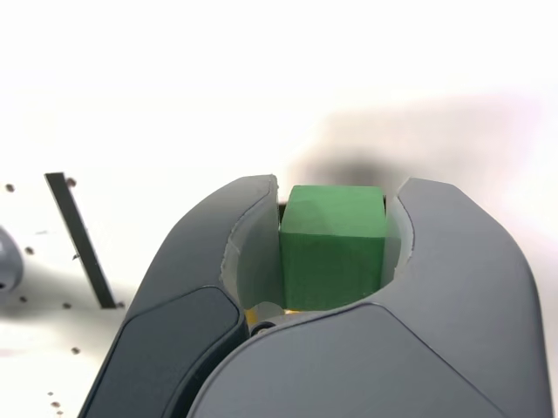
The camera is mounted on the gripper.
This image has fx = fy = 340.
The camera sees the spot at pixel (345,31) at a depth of 22 centimeters.
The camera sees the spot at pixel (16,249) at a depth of 33 centimeters.
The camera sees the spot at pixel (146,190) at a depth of 29 centimeters.
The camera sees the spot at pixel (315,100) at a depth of 24 centimeters.
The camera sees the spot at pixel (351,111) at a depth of 24 centimeters.
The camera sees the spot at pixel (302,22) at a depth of 22 centimeters.
